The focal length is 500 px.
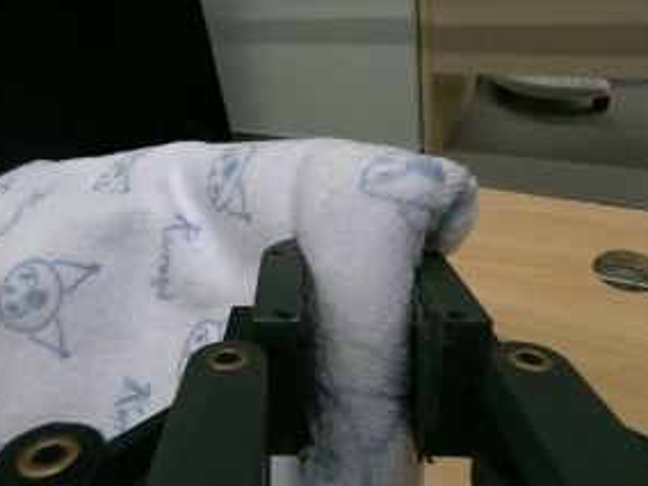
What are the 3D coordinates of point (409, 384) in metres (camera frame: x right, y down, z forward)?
(0.015, 0.025, 0.089)

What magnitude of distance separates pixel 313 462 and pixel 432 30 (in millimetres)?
1443

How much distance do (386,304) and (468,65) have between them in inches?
56.48

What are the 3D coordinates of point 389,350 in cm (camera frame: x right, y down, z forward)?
(1.1, 1.9, 8.8)

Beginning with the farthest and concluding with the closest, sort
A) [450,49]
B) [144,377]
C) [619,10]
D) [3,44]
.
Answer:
[450,49] > [619,10] > [3,44] > [144,377]

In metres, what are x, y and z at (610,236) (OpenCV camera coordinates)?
(0.245, -0.006, 0.432)

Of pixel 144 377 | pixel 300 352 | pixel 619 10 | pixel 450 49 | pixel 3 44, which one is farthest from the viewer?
pixel 450 49

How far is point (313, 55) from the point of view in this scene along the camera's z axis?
4.936 feet

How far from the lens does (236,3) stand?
149.9 cm

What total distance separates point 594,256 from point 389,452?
1.286 feet

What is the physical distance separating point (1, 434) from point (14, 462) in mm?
78

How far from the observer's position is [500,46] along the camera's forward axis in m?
1.314

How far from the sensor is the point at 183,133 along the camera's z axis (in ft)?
4.872

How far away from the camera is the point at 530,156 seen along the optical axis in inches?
62.35

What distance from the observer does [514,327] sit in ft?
1.219

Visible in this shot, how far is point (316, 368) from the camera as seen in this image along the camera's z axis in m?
0.091

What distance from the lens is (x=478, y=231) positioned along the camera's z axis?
1.515ft

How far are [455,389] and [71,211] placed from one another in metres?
0.130

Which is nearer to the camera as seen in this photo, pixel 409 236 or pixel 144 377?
pixel 409 236

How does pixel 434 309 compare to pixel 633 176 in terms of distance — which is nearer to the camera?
pixel 434 309

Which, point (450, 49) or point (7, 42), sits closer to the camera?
point (7, 42)

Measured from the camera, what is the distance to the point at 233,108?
174.6 centimetres

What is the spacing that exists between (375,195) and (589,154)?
1.676 metres
